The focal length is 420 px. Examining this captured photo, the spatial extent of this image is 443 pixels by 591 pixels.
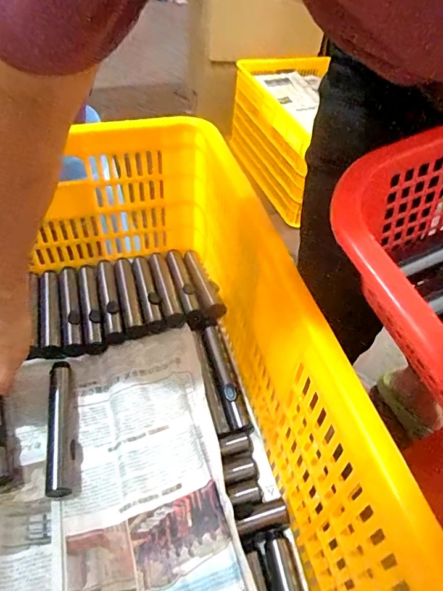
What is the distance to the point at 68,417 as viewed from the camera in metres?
0.476

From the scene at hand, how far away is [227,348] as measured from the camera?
55.5 cm

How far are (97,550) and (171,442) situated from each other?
12.0 cm

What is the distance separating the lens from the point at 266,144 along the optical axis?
141.0cm

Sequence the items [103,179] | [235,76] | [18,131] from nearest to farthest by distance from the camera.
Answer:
[18,131] < [103,179] < [235,76]

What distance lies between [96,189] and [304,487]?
430 millimetres

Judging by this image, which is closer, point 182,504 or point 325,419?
point 325,419

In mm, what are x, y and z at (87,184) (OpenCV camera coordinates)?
(-172, -144, 537)

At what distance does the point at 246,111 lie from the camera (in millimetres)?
1491

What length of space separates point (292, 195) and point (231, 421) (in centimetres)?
94.4

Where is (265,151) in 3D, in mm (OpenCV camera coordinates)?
(149, -487, 1409)

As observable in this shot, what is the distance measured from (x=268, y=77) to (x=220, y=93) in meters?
0.183

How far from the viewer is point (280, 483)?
447 millimetres

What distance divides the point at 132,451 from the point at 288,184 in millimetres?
1049

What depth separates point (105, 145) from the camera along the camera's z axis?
1.673ft

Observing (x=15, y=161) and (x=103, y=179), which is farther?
(x=103, y=179)

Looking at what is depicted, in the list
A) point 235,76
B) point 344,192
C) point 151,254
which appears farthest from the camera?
point 235,76

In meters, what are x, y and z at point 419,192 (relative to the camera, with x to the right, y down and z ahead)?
(0.123, -0.064, 0.260)

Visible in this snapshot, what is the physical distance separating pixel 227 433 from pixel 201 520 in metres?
0.107

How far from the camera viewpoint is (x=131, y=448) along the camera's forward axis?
46.1 cm

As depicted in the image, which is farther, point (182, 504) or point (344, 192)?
point (182, 504)

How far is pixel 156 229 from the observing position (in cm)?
62.7

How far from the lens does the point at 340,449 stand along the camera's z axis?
0.295 metres
